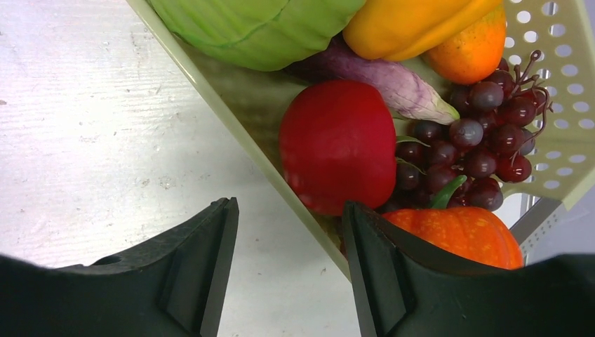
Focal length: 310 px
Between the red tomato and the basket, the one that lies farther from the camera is the basket.
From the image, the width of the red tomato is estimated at 63 millimeters.
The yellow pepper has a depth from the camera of 140 millimeters.
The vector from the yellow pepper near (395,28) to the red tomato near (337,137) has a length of 57 millimeters.
